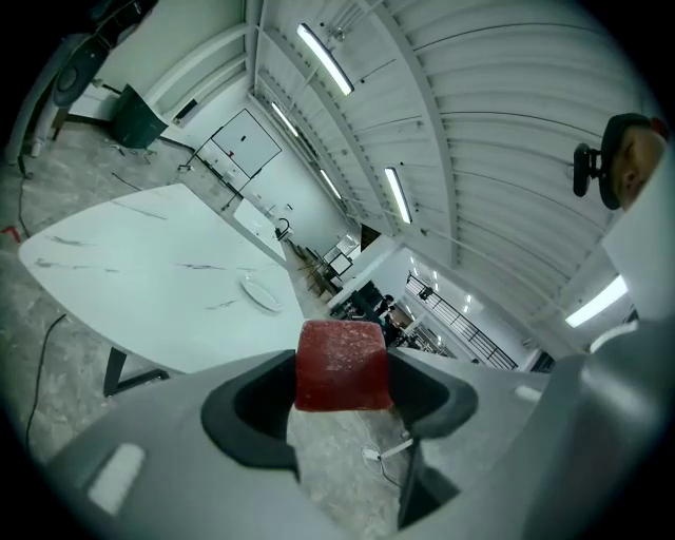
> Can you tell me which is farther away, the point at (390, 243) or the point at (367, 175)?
The point at (390, 243).
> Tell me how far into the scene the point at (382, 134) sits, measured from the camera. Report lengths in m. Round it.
Around 2.1 m.
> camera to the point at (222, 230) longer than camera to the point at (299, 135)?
No.
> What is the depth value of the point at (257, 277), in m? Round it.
Around 0.6 m.
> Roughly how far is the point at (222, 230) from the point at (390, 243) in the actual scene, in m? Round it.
Around 4.4 m.
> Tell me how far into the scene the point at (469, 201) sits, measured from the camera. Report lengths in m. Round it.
Around 1.7 m.
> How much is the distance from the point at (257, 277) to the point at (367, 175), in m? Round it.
Around 3.6 m.
